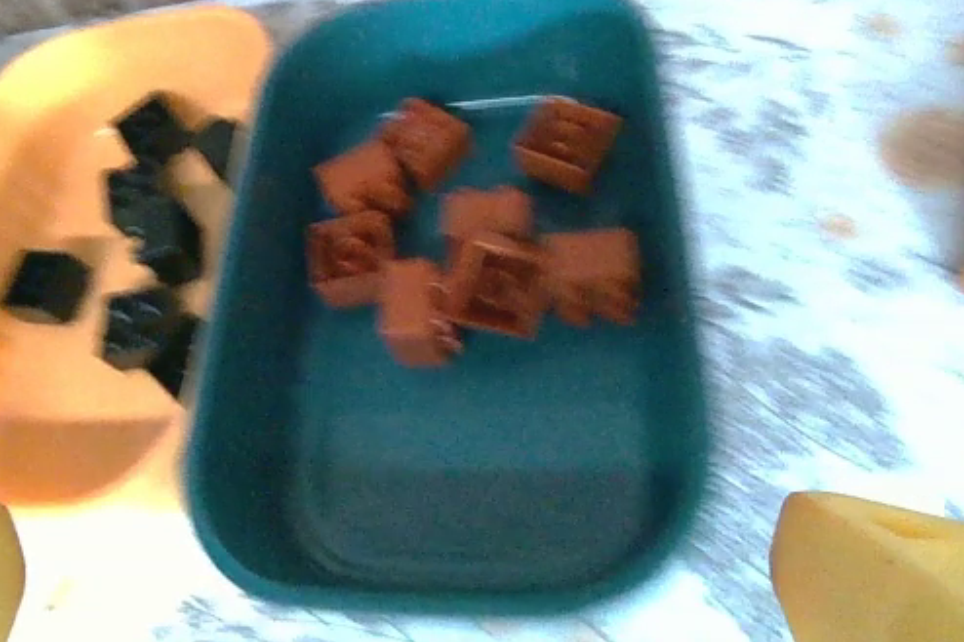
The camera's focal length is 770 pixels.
the teal tray at (481, 504) offset left or right of the fingertips	right by 0.03 meters
the teal tray at (481, 504) forward separation from the gripper tips along the approach axis	0.14 meters
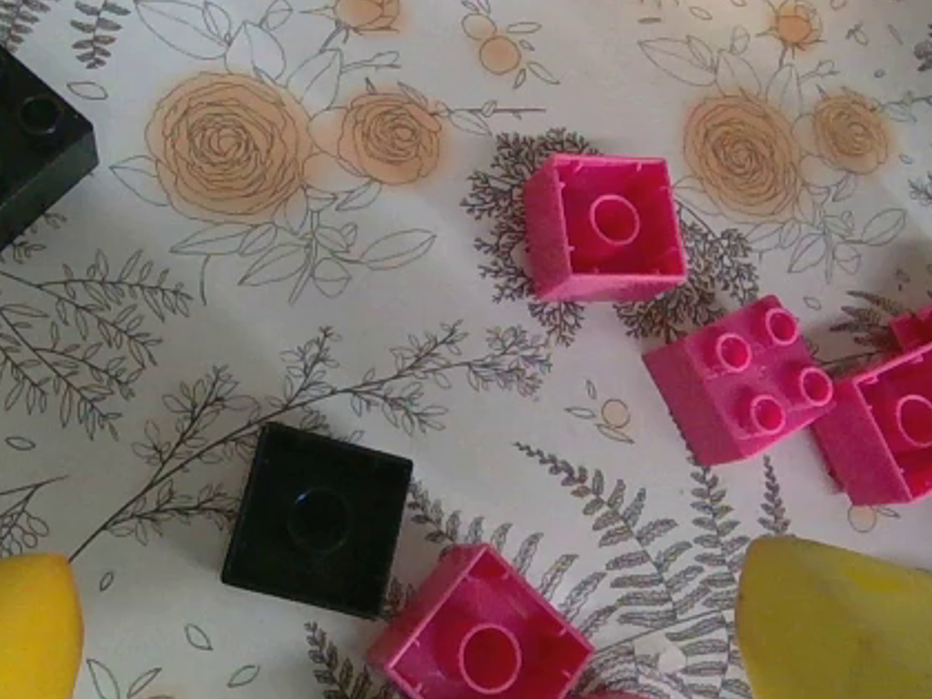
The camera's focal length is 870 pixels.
the pink lego at (482, 655) forward separation from the gripper tips along the approach axis	0.05 meters
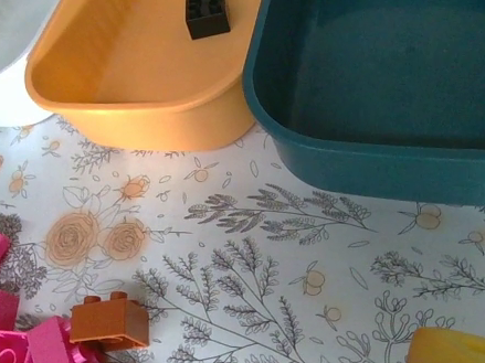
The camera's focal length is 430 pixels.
the orange tray at (139, 51) forward separation from the gripper tips along the approach axis	0.31 meters
